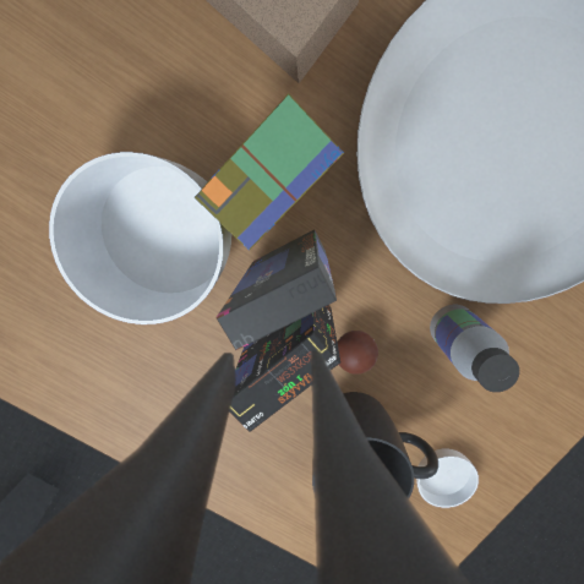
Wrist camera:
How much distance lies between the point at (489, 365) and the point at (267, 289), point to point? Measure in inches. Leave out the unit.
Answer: 7
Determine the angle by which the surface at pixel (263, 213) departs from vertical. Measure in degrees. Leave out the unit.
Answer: 90
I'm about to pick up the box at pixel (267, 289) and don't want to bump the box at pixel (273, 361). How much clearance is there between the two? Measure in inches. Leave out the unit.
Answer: 1
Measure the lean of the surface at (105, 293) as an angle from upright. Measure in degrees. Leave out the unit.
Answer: 3
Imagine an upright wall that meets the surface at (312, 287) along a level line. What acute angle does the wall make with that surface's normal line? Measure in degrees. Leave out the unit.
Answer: 0
